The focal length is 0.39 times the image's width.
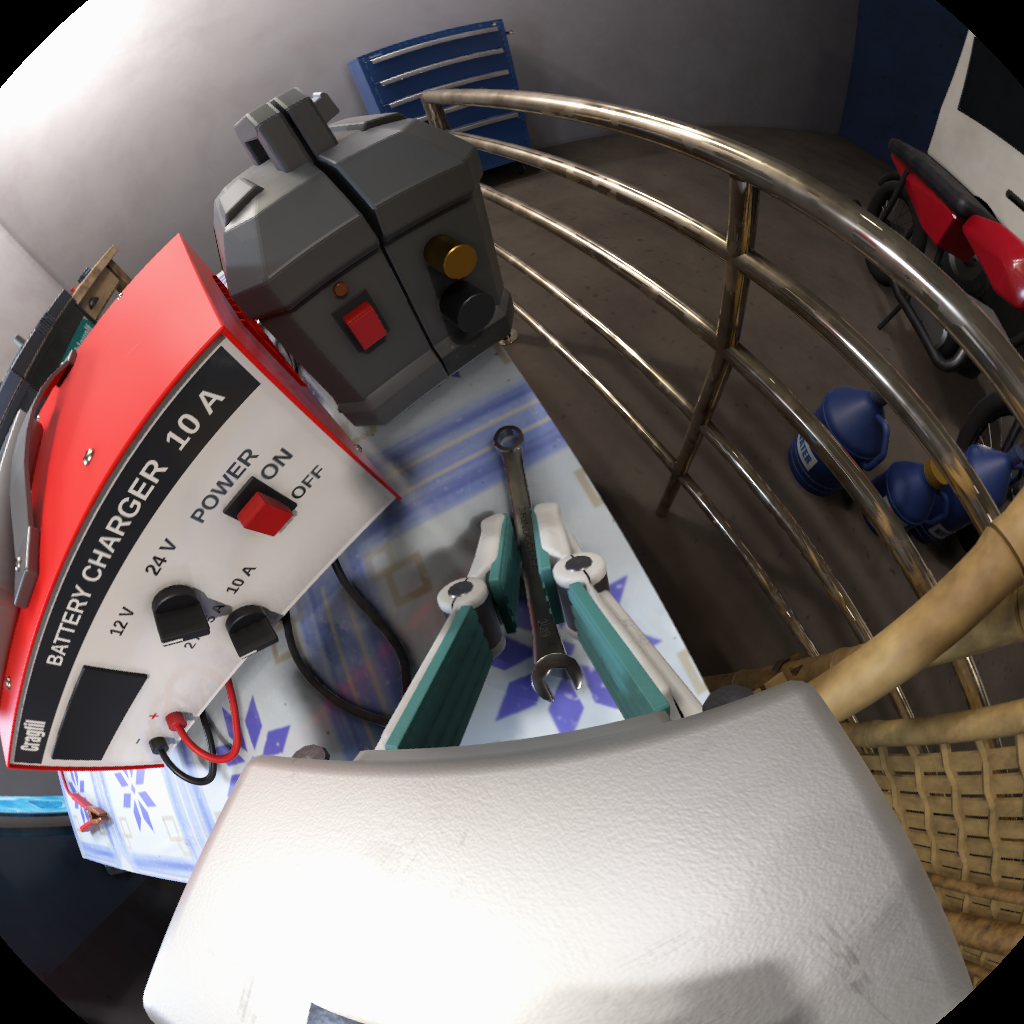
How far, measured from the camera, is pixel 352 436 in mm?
248

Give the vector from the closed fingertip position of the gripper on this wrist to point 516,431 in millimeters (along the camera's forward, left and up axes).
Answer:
(38, 4, 58)

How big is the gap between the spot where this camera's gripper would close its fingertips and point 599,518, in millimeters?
47

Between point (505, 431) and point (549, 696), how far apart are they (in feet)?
0.444

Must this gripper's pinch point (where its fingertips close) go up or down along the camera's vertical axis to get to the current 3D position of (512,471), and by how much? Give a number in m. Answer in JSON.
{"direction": "up", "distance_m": 0.036}

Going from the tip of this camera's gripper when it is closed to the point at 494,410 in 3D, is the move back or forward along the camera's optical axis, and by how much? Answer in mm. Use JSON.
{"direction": "forward", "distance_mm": 61}

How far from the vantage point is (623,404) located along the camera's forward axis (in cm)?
77.6

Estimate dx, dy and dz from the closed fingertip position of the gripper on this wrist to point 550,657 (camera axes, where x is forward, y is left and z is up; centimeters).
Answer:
(-0.3, -1.1, -4.8)

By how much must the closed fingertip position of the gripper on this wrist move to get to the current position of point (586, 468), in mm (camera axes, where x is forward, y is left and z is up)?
(823, -182, 125)

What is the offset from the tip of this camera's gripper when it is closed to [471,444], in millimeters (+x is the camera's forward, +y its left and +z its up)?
(55, 29, 54)

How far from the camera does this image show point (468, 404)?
0.780 feet

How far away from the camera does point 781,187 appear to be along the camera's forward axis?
0.186m

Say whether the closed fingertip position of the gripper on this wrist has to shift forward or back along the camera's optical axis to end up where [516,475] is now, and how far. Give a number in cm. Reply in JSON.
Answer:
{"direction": "forward", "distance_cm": 3.0}

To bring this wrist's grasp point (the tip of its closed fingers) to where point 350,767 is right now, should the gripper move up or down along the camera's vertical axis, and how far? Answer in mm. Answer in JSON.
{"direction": "down", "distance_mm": 24}

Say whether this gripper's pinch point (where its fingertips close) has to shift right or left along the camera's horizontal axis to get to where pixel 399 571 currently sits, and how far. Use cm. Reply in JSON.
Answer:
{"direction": "left", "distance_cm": 6.6}

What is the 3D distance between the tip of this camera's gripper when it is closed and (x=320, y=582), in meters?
0.129

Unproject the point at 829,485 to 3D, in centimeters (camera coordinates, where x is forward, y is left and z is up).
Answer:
(78.1, -79.3, 6.6)

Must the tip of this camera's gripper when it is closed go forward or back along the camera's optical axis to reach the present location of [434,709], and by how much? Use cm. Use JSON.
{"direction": "back", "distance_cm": 8.4}
